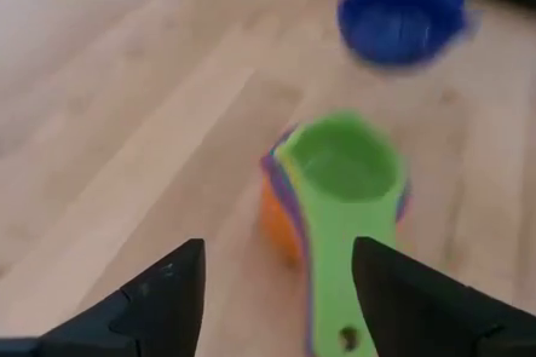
Q: How far are the fingers' ends from the blue cup?
A: Approximately 135 millimeters
